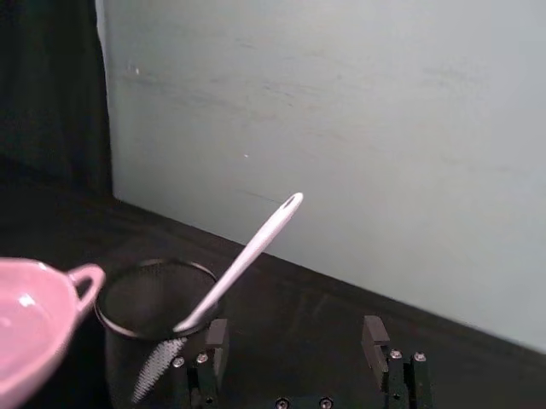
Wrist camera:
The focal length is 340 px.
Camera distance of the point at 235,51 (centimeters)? 72.3
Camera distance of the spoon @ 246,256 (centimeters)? 23.6
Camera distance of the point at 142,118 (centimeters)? 87.4
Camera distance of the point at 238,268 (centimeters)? 23.8
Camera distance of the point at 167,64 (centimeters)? 79.3
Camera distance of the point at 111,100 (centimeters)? 89.2
